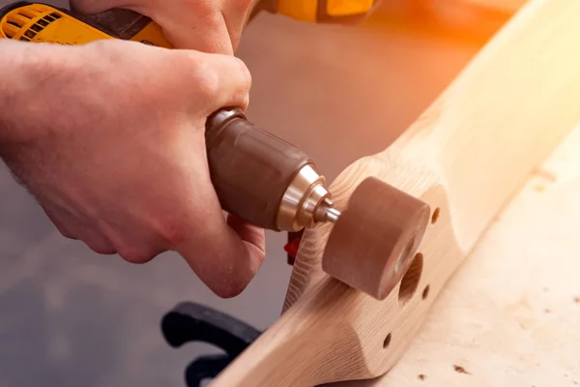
Question: Looking at the metal chuck collar, how wide is it? Round it. Tell me briefly.
Answer: About 3 centimetres.

Question: Compare the depth of the drilled hole in wood located at (411, 279) and the brown sanding drum located at (376, 238); which is closer to the camera? Tell me briefly.
Answer: I'd say the brown sanding drum.

Question: How far does the drilled hole in wood located at (411, 279) extend at its longest? Round it. Tell me briefly.
Answer: Maybe 3 centimetres.

